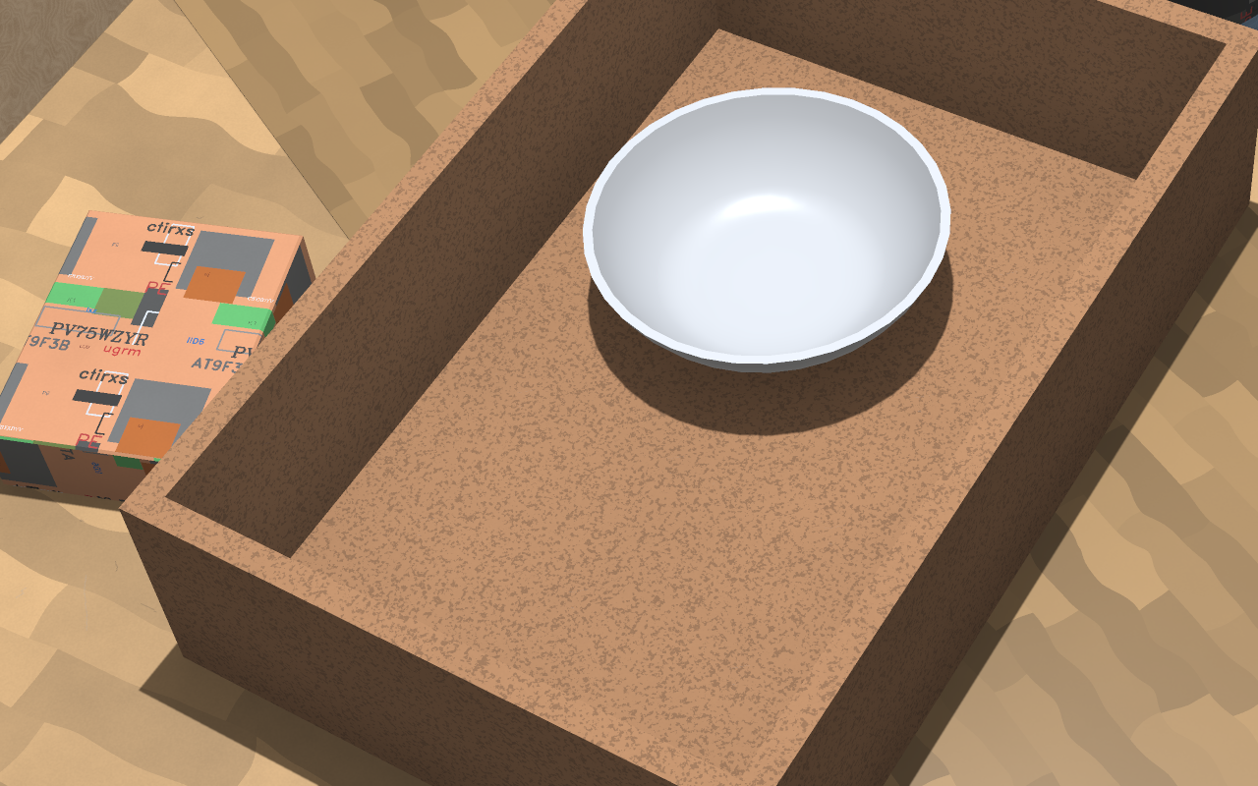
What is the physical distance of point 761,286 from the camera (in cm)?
84.8

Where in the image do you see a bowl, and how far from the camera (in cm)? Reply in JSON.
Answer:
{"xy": [767, 228], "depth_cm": 86.2}

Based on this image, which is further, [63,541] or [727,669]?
[63,541]

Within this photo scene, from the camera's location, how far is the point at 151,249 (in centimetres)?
85.9

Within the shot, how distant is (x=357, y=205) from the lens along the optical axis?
0.897 meters

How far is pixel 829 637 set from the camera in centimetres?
77.0

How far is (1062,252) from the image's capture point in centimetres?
84.9

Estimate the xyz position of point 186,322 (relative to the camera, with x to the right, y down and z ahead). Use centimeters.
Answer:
(-13.7, -2.2, 83.9)

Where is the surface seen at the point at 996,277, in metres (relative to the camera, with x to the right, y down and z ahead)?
(0.115, -0.036, 0.845)

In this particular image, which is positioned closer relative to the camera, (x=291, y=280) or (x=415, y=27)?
(x=291, y=280)

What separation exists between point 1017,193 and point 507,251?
164 mm

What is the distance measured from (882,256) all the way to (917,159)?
32 mm

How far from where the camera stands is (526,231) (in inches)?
33.83

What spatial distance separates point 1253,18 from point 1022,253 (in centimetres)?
10.4

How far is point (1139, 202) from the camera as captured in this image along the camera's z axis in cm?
76.3

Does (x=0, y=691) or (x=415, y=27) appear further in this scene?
(x=415, y=27)

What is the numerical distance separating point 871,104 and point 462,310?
6.27 inches

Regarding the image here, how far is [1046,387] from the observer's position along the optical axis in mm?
734
